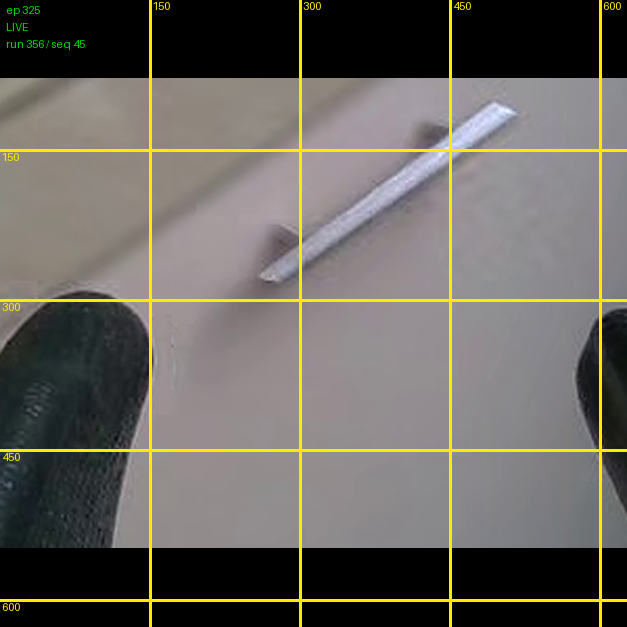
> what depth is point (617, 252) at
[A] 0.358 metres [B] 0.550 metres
[B]
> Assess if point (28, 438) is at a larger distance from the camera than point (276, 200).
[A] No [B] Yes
[A]
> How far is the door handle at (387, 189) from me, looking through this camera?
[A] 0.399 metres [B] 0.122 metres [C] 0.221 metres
[A]
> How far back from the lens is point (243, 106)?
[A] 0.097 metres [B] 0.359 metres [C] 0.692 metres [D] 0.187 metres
[B]
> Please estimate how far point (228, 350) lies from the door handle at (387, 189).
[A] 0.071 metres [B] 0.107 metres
[B]
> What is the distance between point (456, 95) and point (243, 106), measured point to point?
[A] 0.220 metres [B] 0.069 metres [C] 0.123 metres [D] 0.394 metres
[C]
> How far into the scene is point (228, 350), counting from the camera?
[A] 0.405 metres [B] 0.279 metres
[A]
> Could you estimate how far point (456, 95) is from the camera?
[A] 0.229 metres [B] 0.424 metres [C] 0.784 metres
[B]
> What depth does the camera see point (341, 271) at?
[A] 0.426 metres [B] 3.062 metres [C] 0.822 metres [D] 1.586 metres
[A]
